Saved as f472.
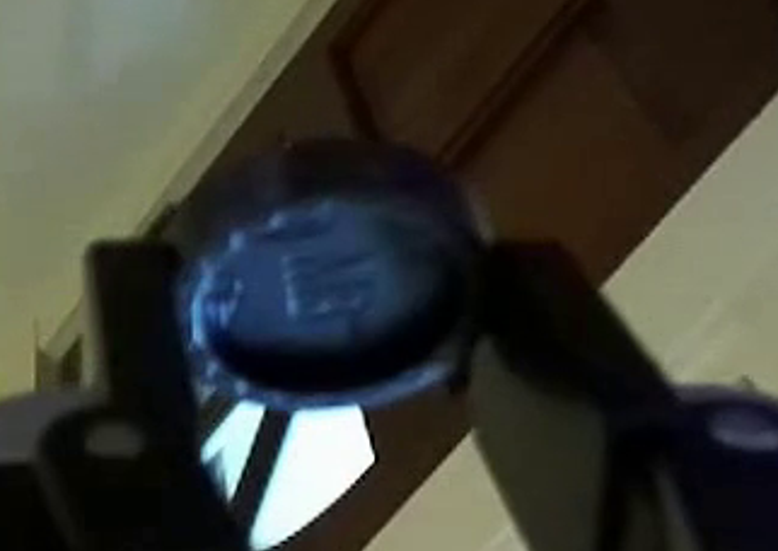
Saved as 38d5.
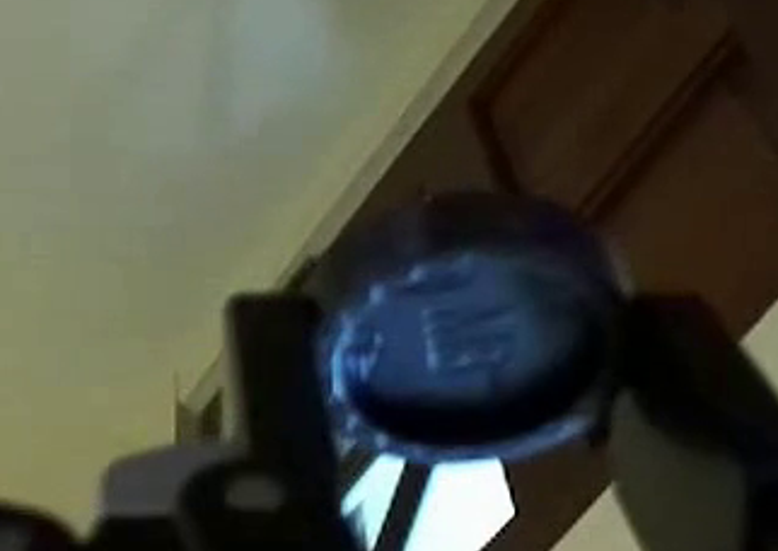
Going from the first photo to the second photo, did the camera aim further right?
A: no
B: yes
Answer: A: no
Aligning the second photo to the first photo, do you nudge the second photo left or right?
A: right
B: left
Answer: B: left
